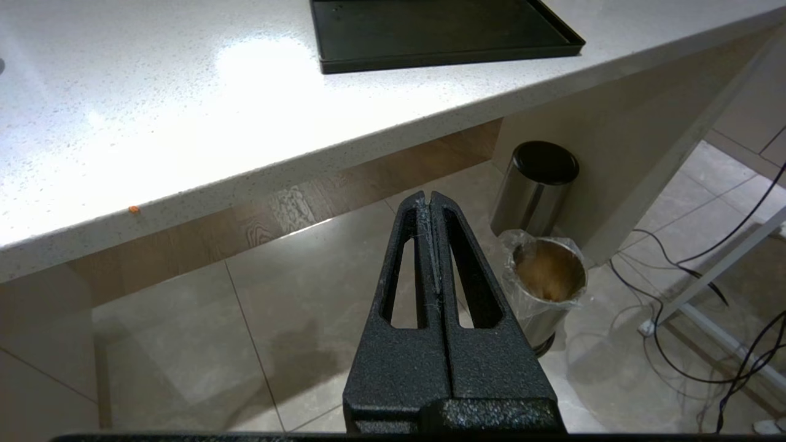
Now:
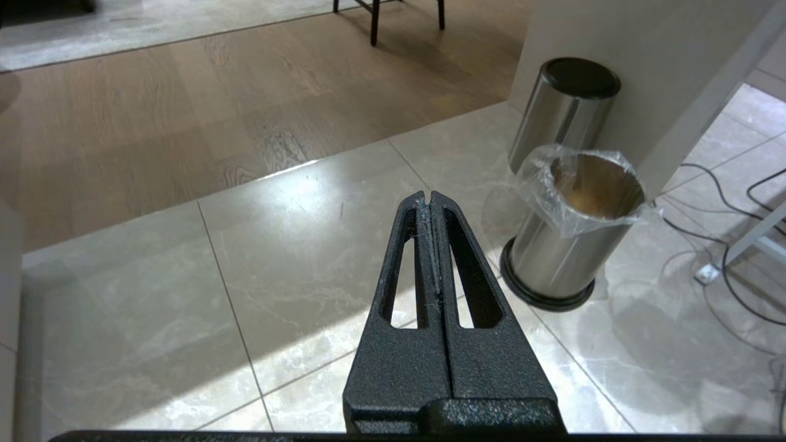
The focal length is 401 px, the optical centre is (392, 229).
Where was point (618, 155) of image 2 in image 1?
[568, 240]
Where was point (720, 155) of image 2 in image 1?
[673, 213]
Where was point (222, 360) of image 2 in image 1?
[253, 404]
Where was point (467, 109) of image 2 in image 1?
[455, 168]
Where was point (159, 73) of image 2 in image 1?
hidden
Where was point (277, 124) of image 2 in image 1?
[289, 184]
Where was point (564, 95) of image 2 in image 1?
[530, 180]
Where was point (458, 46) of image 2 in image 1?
hidden
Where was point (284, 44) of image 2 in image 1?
hidden
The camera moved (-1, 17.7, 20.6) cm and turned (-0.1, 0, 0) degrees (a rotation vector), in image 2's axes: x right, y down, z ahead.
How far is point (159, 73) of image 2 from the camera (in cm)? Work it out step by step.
In image 1: hidden, so can't triangulate
Depth: about 153.1 cm
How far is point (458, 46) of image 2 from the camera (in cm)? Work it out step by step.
In image 1: hidden, so can't triangulate
Depth: about 174.7 cm
